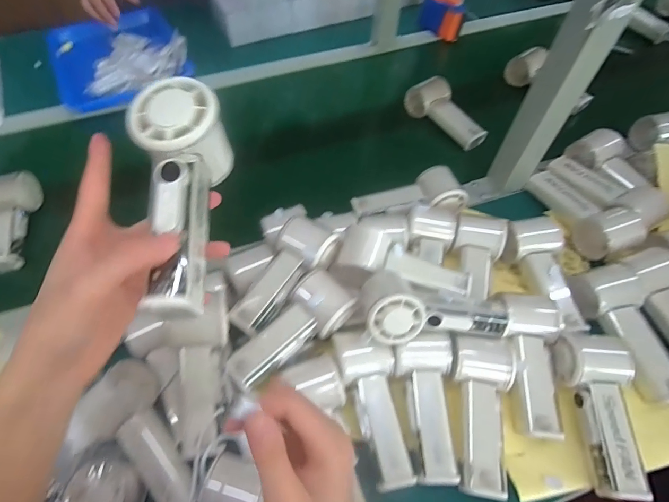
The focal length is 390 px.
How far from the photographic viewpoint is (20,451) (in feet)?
0.67

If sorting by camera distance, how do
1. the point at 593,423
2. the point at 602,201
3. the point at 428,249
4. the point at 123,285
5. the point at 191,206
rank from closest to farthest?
1. the point at 123,285
2. the point at 191,206
3. the point at 593,423
4. the point at 428,249
5. the point at 602,201

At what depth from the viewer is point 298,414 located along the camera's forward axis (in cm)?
22.5

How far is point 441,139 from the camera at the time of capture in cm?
71.7

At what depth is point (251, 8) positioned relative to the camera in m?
0.81

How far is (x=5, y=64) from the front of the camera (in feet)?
2.76

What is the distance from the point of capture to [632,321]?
1.572ft

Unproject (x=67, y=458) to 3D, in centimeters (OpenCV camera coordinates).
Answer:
(-25.6, 19.8, 34.6)

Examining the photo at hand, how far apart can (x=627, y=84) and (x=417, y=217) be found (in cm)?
129.6

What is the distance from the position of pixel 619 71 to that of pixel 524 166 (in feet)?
3.66

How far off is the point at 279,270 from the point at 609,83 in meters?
1.48

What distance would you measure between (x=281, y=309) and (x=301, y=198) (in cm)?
42.3

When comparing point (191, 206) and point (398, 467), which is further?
point (398, 467)

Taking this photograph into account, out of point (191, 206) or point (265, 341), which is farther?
point (265, 341)

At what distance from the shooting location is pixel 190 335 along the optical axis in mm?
375

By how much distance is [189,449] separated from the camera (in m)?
0.35

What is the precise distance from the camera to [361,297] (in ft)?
1.40

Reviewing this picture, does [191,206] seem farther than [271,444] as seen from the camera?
Yes

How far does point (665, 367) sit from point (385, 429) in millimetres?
304

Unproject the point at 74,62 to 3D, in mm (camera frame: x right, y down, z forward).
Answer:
(-577, -418, 805)

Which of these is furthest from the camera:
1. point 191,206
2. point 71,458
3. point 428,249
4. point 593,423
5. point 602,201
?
point 602,201

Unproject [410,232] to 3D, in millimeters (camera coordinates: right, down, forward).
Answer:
(94, -24, 508)

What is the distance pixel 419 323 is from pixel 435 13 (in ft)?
2.44
